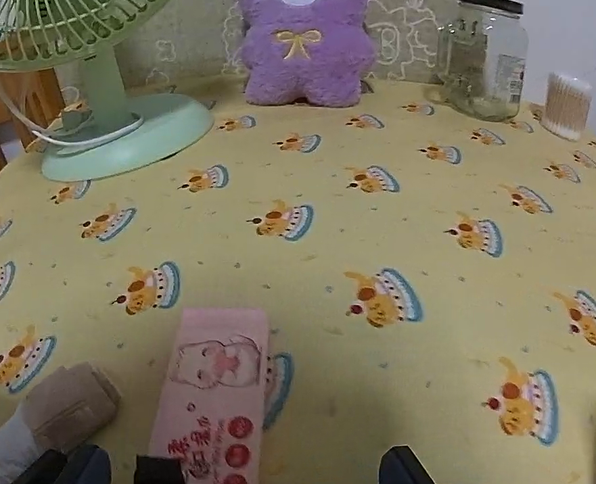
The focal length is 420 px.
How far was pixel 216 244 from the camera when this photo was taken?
235 millimetres

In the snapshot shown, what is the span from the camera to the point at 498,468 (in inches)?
4.96

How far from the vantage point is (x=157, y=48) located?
487mm

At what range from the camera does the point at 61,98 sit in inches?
20.14

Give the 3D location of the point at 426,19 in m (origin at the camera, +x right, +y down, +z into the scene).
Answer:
(0.167, -0.292, 0.462)

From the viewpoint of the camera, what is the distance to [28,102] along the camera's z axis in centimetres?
47.5

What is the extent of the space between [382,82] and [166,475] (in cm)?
48.9

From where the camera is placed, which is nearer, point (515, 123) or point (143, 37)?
point (515, 123)

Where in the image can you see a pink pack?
[214, 411]

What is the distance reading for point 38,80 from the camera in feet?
1.506

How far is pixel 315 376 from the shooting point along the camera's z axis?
0.531ft

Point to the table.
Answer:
[450,215]

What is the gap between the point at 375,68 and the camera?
1.666ft

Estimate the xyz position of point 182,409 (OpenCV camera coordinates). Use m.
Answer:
(-0.042, 0.060, 0.138)

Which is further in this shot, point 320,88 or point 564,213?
point 320,88

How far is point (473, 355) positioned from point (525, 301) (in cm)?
5.4

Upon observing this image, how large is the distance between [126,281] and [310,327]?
0.104 meters

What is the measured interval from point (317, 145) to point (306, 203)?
91 mm

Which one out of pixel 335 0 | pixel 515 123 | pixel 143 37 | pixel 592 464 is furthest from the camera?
pixel 143 37
